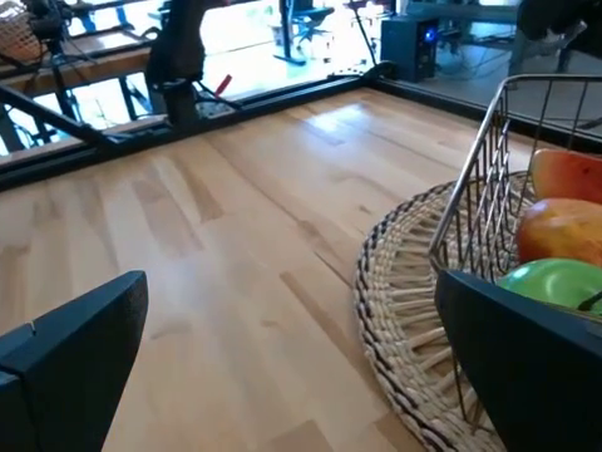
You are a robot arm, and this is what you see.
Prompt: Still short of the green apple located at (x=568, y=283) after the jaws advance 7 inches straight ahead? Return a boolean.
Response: false

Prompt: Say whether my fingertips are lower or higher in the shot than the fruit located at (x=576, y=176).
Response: lower

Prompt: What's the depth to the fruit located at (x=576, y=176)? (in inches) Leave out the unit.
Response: 12.2

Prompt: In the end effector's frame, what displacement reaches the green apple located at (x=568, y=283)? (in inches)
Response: right 5.7 / down 1.7 / forward 3.5

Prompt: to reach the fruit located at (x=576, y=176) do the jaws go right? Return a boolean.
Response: true

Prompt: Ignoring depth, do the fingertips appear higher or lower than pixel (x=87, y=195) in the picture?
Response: lower

